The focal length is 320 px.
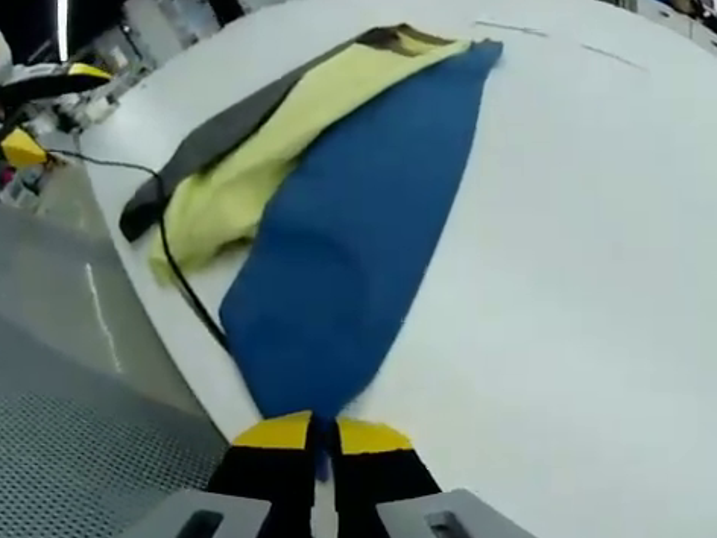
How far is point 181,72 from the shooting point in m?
0.77

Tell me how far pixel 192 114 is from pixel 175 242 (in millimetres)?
344

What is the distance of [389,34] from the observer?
0.34 metres

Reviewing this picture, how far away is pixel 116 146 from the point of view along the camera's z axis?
514 mm

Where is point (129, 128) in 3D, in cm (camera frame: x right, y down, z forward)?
(-53.0, -34.2, 56.7)

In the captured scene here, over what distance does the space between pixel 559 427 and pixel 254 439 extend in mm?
120

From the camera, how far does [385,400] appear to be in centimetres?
13.2

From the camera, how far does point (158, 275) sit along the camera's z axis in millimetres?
209

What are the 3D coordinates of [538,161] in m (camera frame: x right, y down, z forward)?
(0.124, -0.072, 0.186)

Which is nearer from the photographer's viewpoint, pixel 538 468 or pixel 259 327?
pixel 538 468

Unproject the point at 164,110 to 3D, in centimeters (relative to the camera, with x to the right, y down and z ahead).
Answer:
(-39.2, -33.7, 52.2)

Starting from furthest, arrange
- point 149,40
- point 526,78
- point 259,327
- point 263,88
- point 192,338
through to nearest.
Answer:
point 149,40, point 263,88, point 526,78, point 192,338, point 259,327

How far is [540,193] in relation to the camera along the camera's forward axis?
17.2cm

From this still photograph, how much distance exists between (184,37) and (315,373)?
7.20m

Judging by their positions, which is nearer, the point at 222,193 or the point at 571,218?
the point at 571,218

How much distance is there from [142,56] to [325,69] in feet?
22.29

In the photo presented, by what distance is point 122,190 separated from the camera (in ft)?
1.15

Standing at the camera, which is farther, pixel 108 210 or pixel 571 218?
pixel 108 210

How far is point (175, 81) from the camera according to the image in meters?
0.69

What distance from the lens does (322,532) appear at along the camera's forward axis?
102 mm

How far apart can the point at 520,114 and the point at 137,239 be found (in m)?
0.36

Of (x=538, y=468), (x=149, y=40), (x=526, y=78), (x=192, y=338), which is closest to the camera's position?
(x=538, y=468)

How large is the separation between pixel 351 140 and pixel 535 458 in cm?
21.1
